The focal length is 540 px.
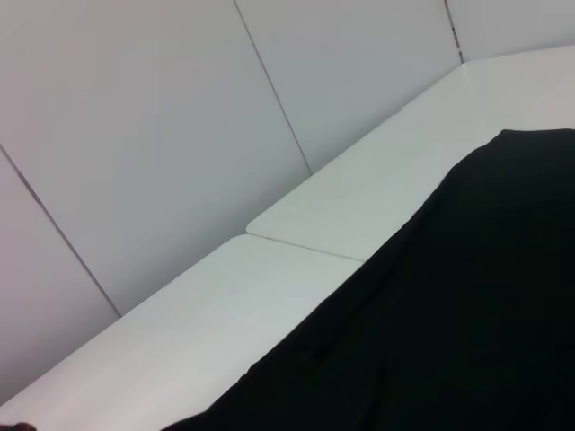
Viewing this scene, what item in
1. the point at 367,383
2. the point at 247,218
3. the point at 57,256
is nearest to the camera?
the point at 367,383

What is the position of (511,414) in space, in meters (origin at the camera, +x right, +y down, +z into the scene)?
(0.141, 0.127, 0.354)

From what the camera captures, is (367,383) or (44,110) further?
(44,110)

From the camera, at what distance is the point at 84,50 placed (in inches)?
28.62

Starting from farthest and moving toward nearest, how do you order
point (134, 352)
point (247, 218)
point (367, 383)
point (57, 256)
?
point (247, 218), point (57, 256), point (134, 352), point (367, 383)

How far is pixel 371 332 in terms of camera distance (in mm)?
480

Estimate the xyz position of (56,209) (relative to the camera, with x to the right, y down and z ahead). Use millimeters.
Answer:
(-321, -10, 745)

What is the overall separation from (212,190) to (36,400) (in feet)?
1.23

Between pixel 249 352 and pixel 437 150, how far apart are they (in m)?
0.41

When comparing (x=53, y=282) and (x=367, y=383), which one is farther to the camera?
(x=53, y=282)

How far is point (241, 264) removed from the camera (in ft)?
2.38

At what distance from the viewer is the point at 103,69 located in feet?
2.44

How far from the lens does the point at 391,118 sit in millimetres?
978

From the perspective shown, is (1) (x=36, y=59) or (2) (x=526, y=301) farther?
(1) (x=36, y=59)

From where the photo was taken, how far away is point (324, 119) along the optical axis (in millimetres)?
940

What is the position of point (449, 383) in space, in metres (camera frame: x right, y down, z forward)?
(0.113, 0.121, 0.396)

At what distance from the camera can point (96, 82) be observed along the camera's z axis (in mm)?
742

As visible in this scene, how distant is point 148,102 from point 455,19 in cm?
59.4

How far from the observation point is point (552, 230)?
50.3 cm

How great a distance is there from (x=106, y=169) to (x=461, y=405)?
579 millimetres

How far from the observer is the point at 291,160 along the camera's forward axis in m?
0.92

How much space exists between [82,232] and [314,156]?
0.40m

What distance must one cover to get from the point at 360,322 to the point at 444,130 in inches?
17.04
